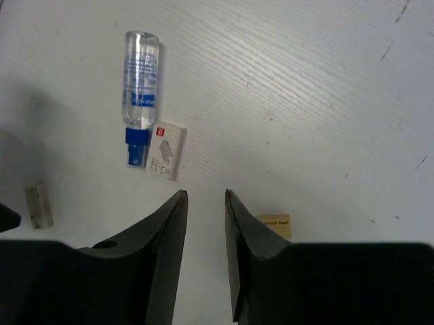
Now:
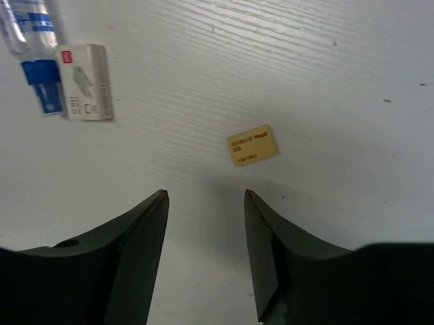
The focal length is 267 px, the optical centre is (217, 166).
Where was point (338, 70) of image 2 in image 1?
[345, 193]
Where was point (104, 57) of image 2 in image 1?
[184, 136]
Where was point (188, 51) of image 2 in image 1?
[246, 151]
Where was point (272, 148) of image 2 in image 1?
[289, 233]
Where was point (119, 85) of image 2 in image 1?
[188, 158]
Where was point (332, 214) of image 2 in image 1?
hidden
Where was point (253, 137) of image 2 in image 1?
[278, 222]
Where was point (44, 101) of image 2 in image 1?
[132, 156]
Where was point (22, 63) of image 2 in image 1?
[126, 128]
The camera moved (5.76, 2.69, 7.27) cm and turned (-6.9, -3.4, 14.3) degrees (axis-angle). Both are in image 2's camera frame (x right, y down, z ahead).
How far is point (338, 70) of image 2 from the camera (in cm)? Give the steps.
Same point in image 1: (345, 193)
Lens distortion: small
Corrected for the turn = (345, 193) rotated by (6.9, 3.4, -14.3) degrees = (364, 126)
Disparity in y = 126 - 70 = 56 px
Pixels from centre = 126 - 166 = -40 px
Depth = (focal length * move down - pixels from centre * move ahead) / disparity = (267 * 2.69 - (-40) * 7.27) / 56 = (718.23 - (-290.8)) / 56 = 1009.03 / 56 = 18.0 cm
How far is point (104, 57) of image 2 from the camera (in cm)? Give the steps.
Same point in image 1: (184, 136)
Lens distortion: small
Corrected for the turn = (184, 136) rotated by (6.9, 3.4, -14.3) degrees = (189, 111)
Disparity in x = 189 - 104 = 85 px
Pixels from centre = 189 - 217 = -28 px
Depth = (focal length * move right - pixels from centre * move ahead) / disparity = (267 * 5.76 - (-28) * 7.27) / 85 = (1537.92 - (-203.56)) / 85 = 1741.48 / 85 = 20.5 cm
